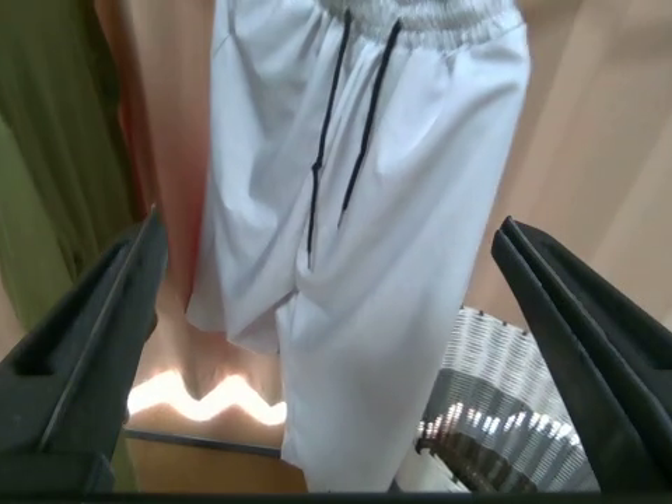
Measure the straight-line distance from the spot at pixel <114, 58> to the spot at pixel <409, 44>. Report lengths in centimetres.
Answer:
39.0
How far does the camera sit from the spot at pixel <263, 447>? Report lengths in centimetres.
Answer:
99.6
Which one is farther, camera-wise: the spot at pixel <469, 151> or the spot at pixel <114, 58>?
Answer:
spot at pixel <114, 58>
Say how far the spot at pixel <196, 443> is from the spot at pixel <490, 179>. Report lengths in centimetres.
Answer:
85.9
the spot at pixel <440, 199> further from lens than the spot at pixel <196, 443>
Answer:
no
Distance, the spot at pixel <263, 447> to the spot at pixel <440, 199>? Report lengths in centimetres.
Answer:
77.7
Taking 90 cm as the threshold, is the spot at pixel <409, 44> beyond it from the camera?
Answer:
no
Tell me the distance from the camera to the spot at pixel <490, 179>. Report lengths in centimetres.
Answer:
43.4
